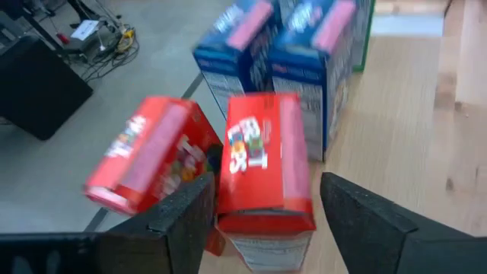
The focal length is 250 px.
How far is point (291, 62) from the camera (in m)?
0.15
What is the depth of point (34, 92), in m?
1.85
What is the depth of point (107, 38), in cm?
276.5
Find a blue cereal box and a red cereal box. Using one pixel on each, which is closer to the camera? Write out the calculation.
Blue cereal box: pixel (230, 52), depth ≈ 16.8 cm
Red cereal box: pixel (266, 221), depth ≈ 9.6 cm
Comparison: 9.6 < 16.8
Answer: red cereal box
